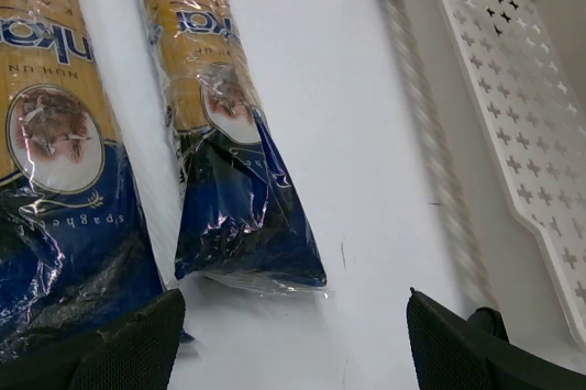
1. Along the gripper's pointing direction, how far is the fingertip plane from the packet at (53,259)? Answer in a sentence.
Depth-wise, along the approach, the packet at (53,259) lies in front of the fingers by 0.021 metres.
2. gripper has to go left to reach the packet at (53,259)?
Yes
